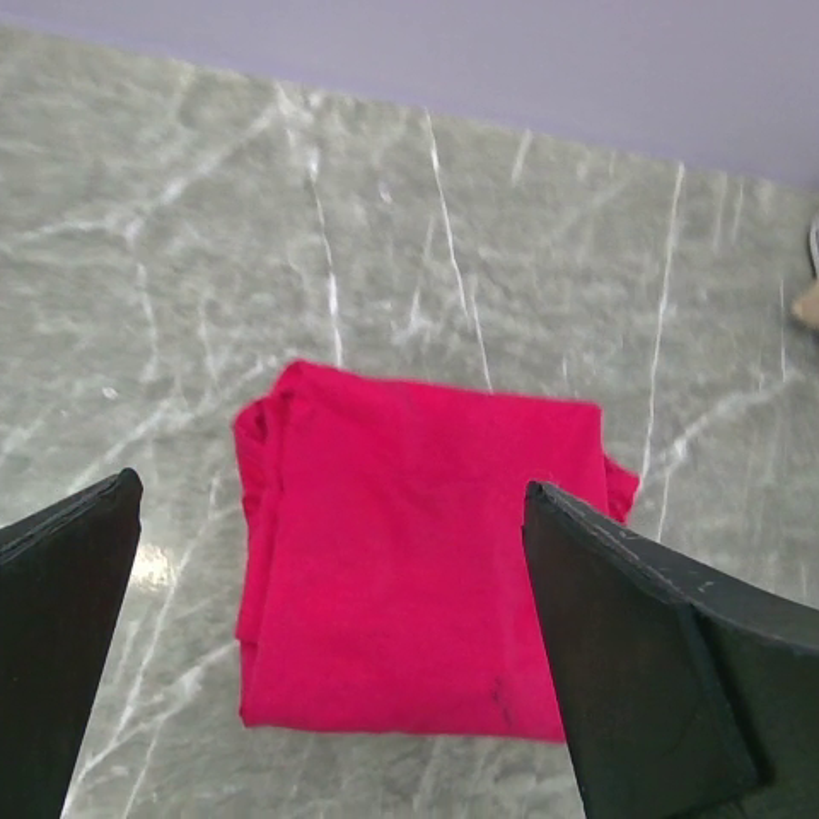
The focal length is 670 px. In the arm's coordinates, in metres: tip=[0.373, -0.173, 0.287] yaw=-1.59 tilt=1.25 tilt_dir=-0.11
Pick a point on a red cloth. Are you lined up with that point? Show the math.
Red cloth: at (386, 618)
Spot straight below the gripper: (228, 599)
Error right in the image ≈ 0.088 m
Error up in the image ≈ -0.011 m
Image right, in the arm's axes = (cos(yaw), sin(yaw)) = (cos(-1.59), sin(-1.59)) = (-0.019, -1.000)
Image up, in the arm's axes = (-sin(yaw), cos(yaw)) = (1.000, -0.019)
Move = error right × image right + error up × image up = 0.088 × (-0.019, -1.000) + (-0.011) × (1.000, -0.019) = (-0.013, -0.088) m
Target = tip + move = (0.373, -0.173) + (-0.013, -0.088) = (0.360, -0.261) m
Length of the move = √((-0.013)² + (-0.088)²) = 0.089 m
Lined up (within 0.02 m)? 0.089 ≥ 0.02, so no
